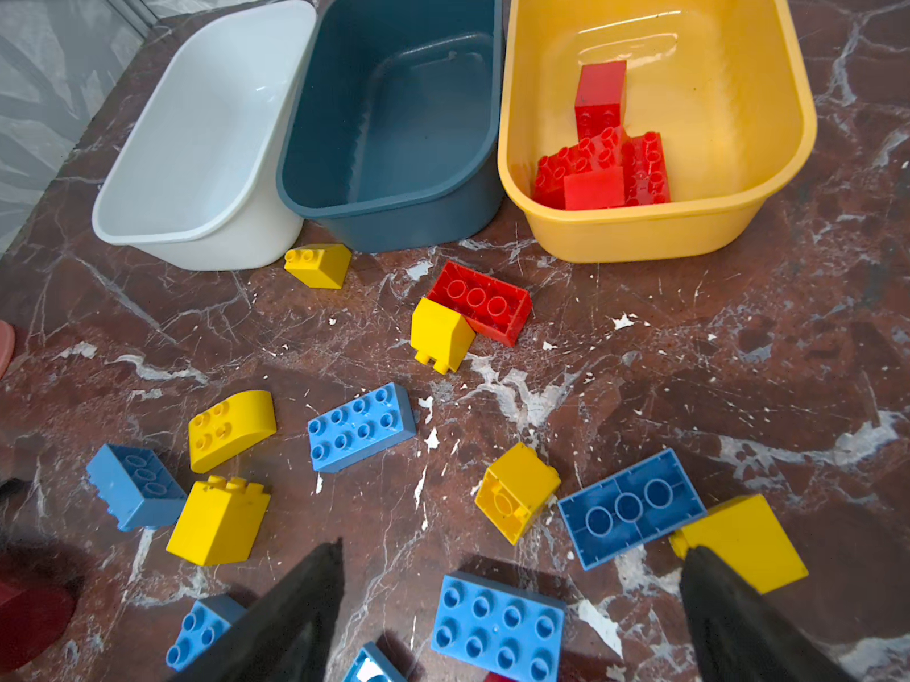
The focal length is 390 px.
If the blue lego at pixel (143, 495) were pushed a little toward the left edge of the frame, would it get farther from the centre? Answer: yes
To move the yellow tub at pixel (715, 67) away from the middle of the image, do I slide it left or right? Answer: right
